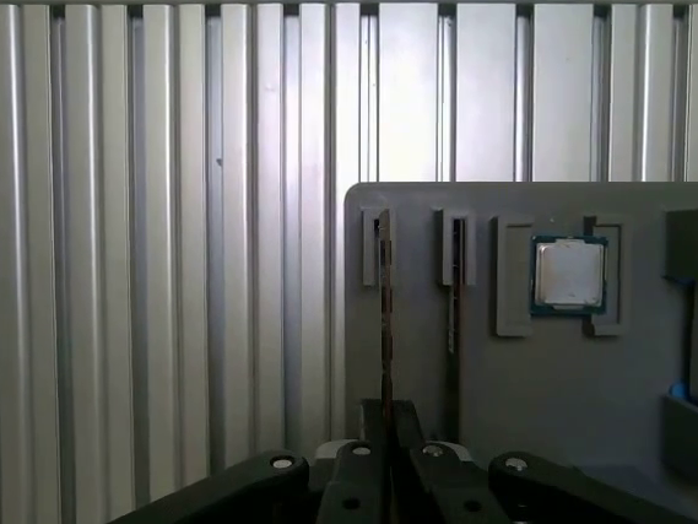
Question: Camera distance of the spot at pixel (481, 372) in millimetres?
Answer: Maybe 243 mm.

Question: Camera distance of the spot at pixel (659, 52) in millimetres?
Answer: Maybe 242 mm.

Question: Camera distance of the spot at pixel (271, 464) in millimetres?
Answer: Maybe 105 mm.

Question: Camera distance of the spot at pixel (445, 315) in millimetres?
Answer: Maybe 242 mm.

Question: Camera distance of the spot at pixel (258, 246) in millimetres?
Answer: Maybe 248 mm.

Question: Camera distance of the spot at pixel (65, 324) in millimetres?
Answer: Maybe 254 mm.

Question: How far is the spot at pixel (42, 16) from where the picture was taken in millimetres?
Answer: That's 247 mm.

